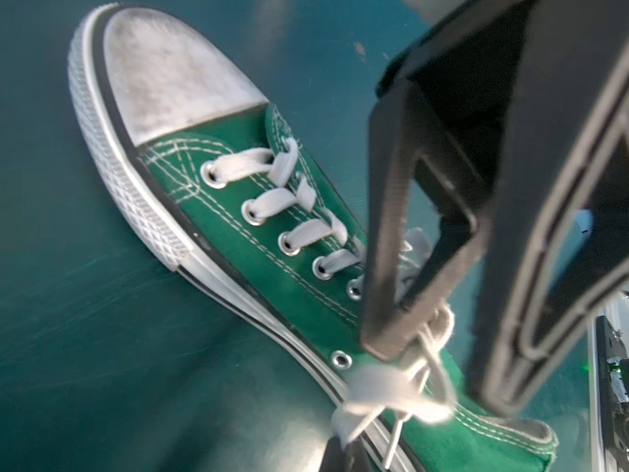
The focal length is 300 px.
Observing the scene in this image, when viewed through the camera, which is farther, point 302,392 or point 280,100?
point 280,100

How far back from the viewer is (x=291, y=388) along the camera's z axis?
135mm

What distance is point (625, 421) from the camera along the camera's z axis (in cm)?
29.1

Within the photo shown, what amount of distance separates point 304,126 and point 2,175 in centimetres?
14.6

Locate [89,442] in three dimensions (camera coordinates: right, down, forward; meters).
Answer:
(-0.072, 0.062, 0.098)

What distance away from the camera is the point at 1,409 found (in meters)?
0.093

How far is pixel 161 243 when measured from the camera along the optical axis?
11.6cm

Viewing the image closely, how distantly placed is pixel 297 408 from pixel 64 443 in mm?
81

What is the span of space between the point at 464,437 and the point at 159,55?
184 millimetres

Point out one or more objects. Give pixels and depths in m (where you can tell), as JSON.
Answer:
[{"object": "shoe", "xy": [301, 304], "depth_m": 0.114}, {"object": "worktop", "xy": [39, 351], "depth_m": 0.102}, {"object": "lace", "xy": [383, 386]}]

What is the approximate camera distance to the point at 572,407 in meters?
0.266

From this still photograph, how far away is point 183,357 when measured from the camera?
0.120 metres

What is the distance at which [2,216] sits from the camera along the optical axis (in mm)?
113

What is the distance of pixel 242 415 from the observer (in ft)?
0.398

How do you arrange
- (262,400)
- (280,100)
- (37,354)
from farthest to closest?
(280,100) → (262,400) → (37,354)

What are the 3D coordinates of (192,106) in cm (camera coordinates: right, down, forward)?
(-4.4, -4.4, 12.1)

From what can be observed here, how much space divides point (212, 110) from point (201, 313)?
0.250 feet

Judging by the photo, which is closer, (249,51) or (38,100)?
(38,100)
